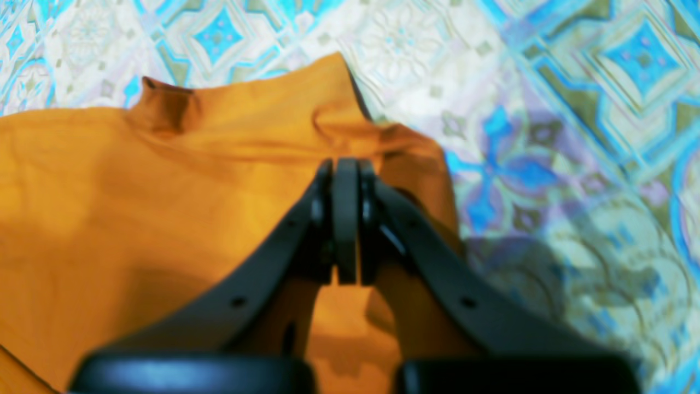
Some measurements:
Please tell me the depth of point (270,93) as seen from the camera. Roughly 19.1 centimeters from the viewpoint.
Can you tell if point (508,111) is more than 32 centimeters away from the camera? no
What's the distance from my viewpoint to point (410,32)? Maybe 17.4 centimeters.
